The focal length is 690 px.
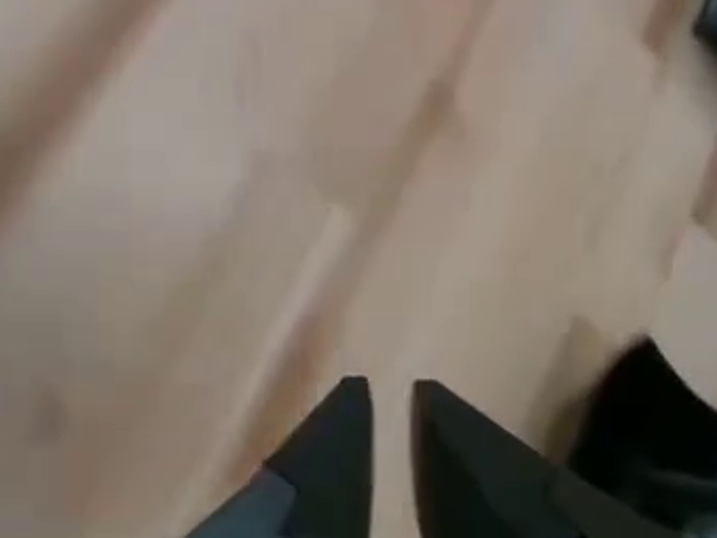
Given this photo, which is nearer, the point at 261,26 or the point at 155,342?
the point at 155,342

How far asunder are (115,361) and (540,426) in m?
0.15

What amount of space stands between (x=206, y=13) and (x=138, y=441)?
0.13 metres

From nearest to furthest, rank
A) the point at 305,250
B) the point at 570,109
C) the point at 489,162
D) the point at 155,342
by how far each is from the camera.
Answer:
the point at 155,342
the point at 305,250
the point at 489,162
the point at 570,109

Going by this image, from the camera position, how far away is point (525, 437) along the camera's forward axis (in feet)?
0.81

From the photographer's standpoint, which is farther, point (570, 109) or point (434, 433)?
point (570, 109)

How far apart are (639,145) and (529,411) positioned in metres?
0.13

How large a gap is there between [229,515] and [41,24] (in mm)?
181

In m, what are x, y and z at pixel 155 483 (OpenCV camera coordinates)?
(-0.058, 0.061, 0.191)

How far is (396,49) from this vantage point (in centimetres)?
24.7

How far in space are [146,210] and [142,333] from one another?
0.04m

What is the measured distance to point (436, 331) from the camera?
238 mm

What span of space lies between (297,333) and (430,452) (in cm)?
13.1

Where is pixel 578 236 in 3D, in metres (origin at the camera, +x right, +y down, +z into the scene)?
(0.086, -0.013, 0.271)

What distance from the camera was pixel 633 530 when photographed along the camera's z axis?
6.2 centimetres

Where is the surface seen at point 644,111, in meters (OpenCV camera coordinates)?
(0.122, -0.067, 0.297)

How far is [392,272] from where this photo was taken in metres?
0.23

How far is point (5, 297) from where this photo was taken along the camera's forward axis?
181mm

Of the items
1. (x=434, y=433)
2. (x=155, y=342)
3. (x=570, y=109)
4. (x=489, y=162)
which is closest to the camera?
(x=434, y=433)

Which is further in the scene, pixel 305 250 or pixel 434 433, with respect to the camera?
pixel 305 250

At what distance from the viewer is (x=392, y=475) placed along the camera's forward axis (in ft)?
0.73

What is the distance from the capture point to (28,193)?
0.19 m

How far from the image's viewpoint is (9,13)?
0.19 meters
